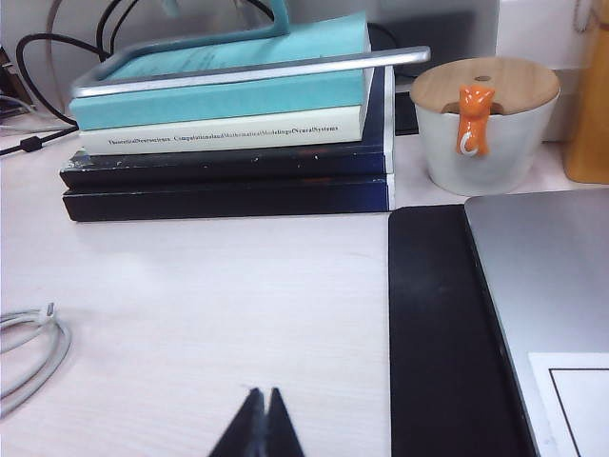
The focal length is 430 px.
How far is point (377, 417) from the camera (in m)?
0.219
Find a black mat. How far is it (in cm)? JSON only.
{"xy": [443, 324], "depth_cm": 26.0}
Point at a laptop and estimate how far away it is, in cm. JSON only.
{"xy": [546, 286], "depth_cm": 25.7}
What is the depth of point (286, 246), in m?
0.337
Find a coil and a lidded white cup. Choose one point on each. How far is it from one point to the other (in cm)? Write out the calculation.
Coil: pixel (29, 356), depth ~ 28.1 cm
Lidded white cup: pixel (483, 123), depth ~ 29.5 cm
Gap in the image plane ~ 33.7 cm
Depth gap = 29.5 - 28.1 = 1.4 cm
Total distance = sqrt(gap in the image plane**2 + depth gap**2) = sqrt(33.7**2 + 1.4**2) = 33.7 cm
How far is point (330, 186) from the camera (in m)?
0.348
